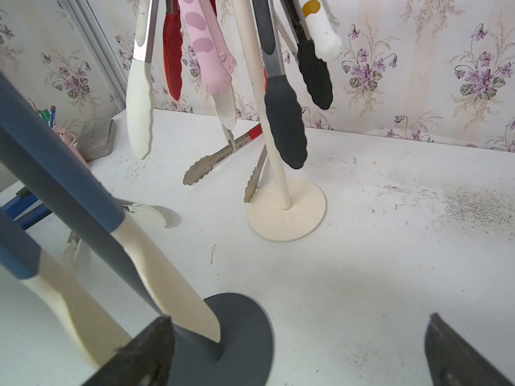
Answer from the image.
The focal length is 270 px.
Input: Distance from the jaw tips to the cream-white rack at (286, 210) along the approach axis, in mm?
Output: Roughly 331mm.
Input: Sideways move to line up with the cream-white rack at (286, 210), please. Report lengths in mm.
Output: Roughly 16mm left.
